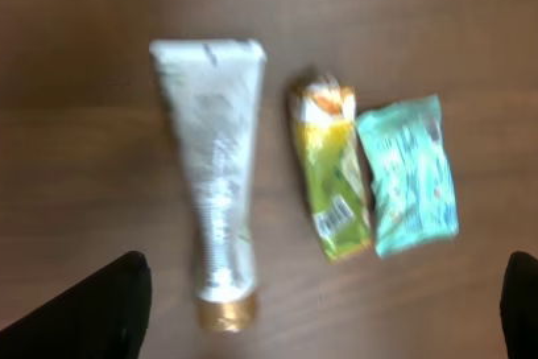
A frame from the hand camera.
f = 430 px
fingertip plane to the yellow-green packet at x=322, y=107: 20cm.
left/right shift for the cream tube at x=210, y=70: Left: 8cm.
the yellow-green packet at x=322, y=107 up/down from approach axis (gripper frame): Down: 5cm.
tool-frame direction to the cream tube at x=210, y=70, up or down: Down.
